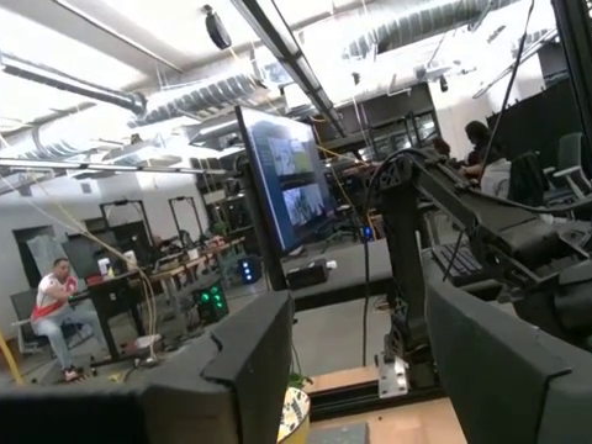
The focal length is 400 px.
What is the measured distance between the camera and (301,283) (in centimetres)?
116.6

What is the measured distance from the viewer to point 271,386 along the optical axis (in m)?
0.082

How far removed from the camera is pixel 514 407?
64 millimetres

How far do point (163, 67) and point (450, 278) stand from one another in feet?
14.941

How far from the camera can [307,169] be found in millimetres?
1490

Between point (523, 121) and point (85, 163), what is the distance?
509.1 cm

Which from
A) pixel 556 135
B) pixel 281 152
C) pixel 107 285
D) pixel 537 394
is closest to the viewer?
pixel 537 394

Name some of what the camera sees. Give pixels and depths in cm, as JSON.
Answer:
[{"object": "person", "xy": [49, 302], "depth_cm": 452.9}]

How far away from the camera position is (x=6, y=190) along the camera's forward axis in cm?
512.6

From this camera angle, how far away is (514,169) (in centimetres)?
322.9

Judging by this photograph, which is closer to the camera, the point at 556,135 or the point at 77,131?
the point at 556,135

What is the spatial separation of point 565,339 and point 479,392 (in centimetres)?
37.8

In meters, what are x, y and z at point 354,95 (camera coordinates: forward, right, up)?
(5.461, 0.810, 1.735)

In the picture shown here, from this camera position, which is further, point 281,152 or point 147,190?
point 147,190

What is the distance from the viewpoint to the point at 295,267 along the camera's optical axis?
1238mm

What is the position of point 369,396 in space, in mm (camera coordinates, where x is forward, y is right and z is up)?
(718, 135, -319)

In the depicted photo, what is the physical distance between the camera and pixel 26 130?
4.917m

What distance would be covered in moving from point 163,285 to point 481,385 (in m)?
5.087
